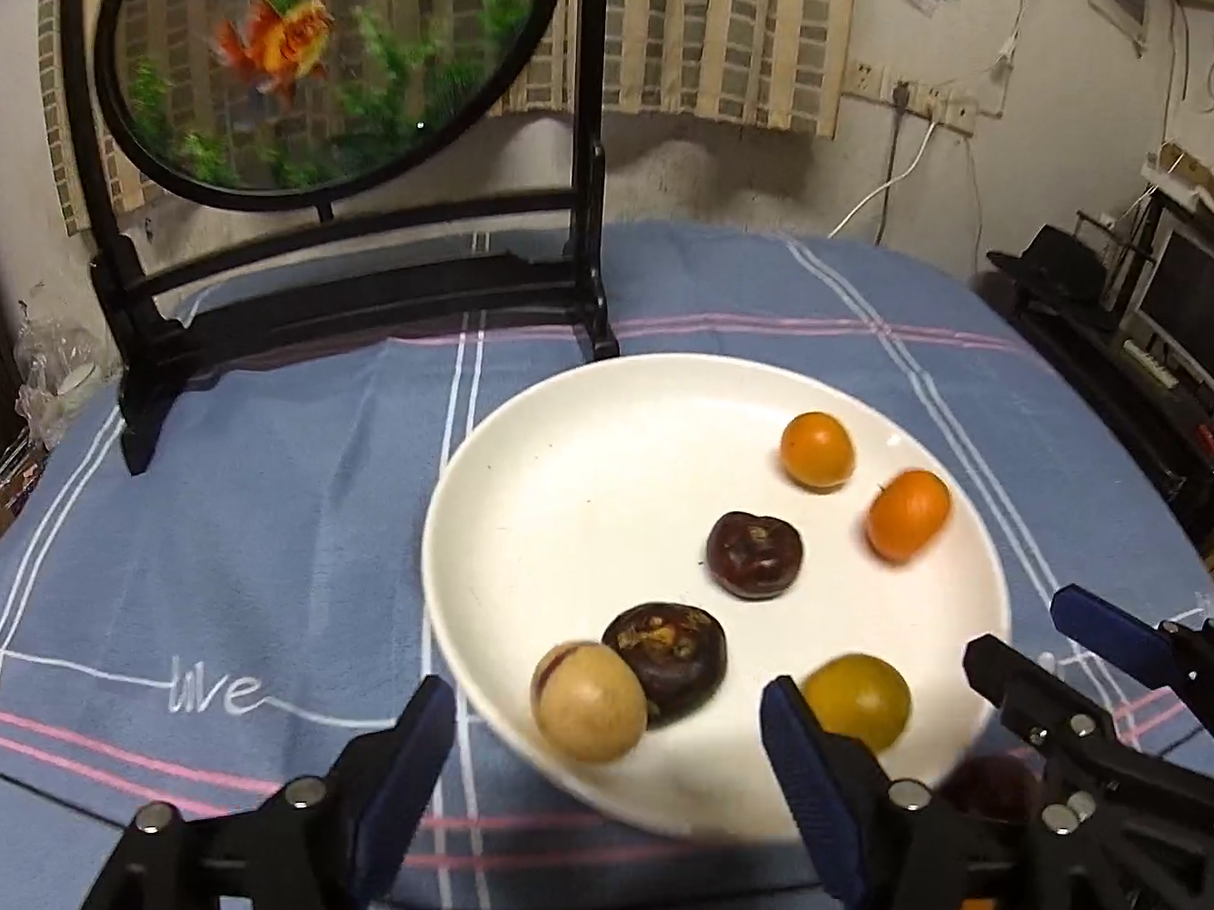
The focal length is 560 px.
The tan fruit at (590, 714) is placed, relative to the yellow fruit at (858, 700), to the left in this shot.
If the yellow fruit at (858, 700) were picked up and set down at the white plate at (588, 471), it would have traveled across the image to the left.
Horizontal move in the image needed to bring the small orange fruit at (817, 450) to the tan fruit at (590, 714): left.
